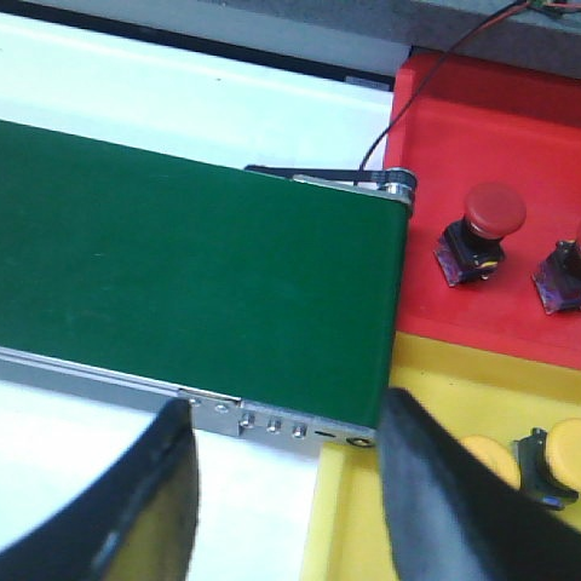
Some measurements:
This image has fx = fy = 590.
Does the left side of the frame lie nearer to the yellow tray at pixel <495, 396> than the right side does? no
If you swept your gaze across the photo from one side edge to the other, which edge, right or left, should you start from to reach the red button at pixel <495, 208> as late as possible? left
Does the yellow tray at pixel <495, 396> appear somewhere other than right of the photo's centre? no
